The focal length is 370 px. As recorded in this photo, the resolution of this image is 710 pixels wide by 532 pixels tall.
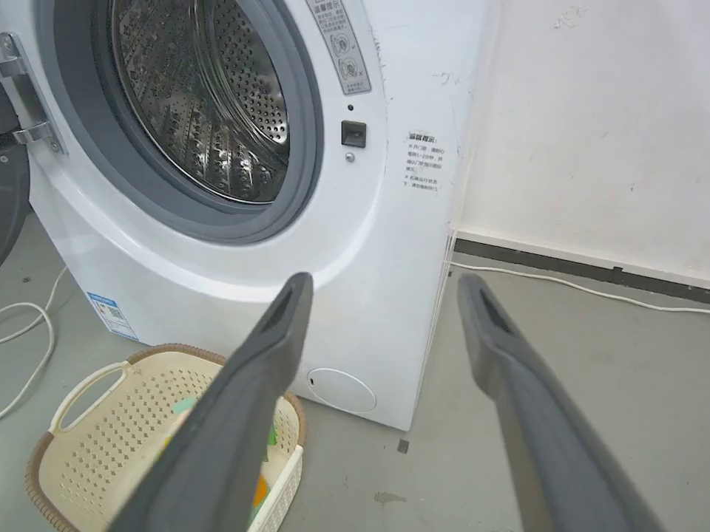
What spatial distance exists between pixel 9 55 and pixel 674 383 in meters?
1.136

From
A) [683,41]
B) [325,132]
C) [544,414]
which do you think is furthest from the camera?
[683,41]

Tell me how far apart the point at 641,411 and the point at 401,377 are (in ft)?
1.588

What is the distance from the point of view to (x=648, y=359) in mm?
689

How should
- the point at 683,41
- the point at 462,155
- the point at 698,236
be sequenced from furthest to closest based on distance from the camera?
the point at 698,236 → the point at 683,41 → the point at 462,155

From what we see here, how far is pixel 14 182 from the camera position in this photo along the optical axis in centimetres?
45.0

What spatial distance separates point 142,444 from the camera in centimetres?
57.6

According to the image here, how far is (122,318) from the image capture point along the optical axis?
67.0 centimetres

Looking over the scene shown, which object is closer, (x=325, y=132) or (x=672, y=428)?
(x=325, y=132)

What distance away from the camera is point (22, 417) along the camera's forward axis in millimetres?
637

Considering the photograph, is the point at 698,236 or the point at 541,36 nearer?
the point at 541,36

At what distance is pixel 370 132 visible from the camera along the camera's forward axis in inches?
12.41

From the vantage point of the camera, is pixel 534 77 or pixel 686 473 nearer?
pixel 686 473

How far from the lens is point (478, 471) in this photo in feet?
1.807

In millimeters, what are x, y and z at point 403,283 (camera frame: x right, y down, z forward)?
(51, 18, 379)

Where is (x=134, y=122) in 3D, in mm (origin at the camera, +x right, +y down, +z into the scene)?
(-303, -198, 503)

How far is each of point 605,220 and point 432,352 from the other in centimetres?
49.7

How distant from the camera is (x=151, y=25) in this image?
1.535ft

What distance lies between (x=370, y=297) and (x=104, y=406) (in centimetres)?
41.1

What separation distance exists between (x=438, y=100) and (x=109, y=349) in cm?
78.6

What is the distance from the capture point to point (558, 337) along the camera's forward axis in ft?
2.422

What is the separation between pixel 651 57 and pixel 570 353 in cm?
56.7

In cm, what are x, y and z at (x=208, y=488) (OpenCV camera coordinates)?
(-2.3, 3.5, 5.7)
